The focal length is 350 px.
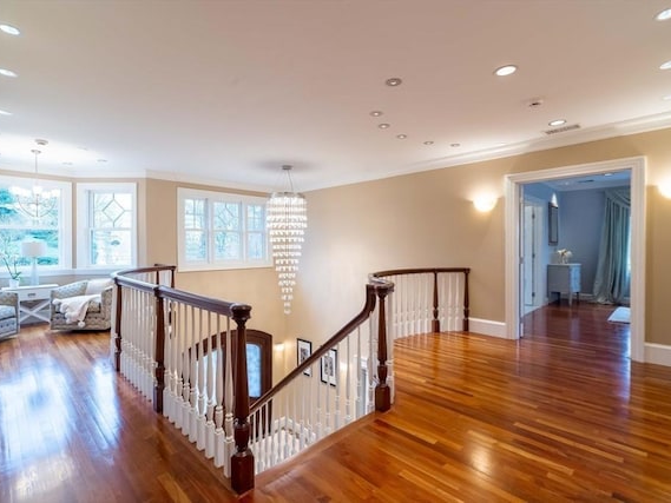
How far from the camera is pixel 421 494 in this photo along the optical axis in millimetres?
1909

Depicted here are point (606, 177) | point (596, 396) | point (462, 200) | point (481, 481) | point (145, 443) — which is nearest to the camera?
point (481, 481)

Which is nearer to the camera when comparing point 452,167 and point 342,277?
point 452,167

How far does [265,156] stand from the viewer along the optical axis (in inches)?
213

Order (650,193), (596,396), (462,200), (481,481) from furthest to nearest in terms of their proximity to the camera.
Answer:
(462,200) > (650,193) > (596,396) > (481,481)

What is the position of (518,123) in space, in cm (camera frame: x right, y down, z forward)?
(205, -144, 383)

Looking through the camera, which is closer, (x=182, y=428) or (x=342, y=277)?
(x=182, y=428)

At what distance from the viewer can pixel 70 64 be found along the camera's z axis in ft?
8.81

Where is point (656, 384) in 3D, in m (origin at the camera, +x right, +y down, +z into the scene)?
(3.04, 1.26, 3.23)

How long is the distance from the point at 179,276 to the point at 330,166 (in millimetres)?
3710

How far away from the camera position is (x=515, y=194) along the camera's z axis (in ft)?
15.6

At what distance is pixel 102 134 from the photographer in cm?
440

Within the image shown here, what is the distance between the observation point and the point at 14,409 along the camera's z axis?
2989 millimetres

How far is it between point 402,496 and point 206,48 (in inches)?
122

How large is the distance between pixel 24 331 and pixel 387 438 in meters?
6.29

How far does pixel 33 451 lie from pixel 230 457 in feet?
4.78

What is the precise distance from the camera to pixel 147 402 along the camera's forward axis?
3.16 metres

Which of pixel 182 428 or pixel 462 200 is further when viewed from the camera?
pixel 462 200

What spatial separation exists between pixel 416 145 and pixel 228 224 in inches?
188

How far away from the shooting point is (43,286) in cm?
588

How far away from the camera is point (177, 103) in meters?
3.38

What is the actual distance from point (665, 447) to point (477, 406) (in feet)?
3.88

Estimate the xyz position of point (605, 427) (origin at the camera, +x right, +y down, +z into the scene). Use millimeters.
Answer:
(1997, 1297, 2523)
